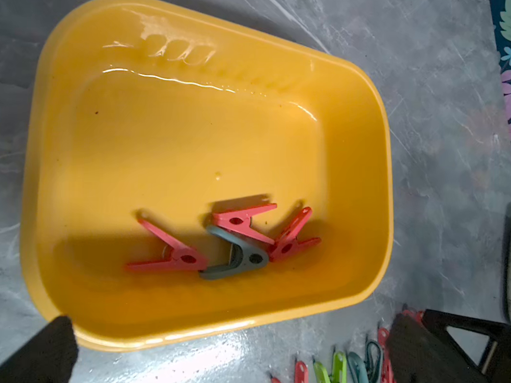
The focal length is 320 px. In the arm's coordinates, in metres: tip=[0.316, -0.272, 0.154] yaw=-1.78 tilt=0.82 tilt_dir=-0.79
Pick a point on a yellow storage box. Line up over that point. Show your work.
Yellow storage box: pixel (192, 138)
Going straight down, the gripper lands at: (133, 269)
Offset right in the picture ≈ 0.037 m
Offset up in the picture ≈ 0.084 m
Picture right, in the arm's axes = (cos(yaw), sin(yaw)) = (cos(-1.78), sin(-1.78)) = (-0.208, -0.978)
Picture up, in the arm's axes = (-sin(yaw), cos(yaw)) = (0.978, -0.208)
Move = offset right × picture right + offset up × picture up = 0.037 × (-0.208, -0.978) + 0.084 × (0.978, -0.208) = (0.074, -0.054) m
New position = tip + move = (0.316, -0.272) + (0.074, -0.054) = (0.390, -0.326) m
Distance to move = √(0.074² + (-0.054)²) = 0.092 m
Lined up before the move (within 0.02 m)? 0.092 ≥ 0.02, so no
